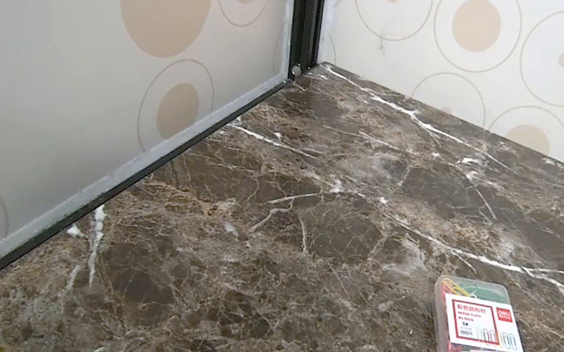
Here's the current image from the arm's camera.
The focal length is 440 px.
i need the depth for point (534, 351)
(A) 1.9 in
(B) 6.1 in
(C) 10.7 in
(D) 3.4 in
(C)
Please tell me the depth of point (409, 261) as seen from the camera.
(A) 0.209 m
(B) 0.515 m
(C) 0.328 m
(C)
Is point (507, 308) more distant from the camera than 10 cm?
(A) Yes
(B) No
(A)
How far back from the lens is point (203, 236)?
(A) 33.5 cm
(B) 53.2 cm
(A)
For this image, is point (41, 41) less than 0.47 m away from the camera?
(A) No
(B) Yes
(B)
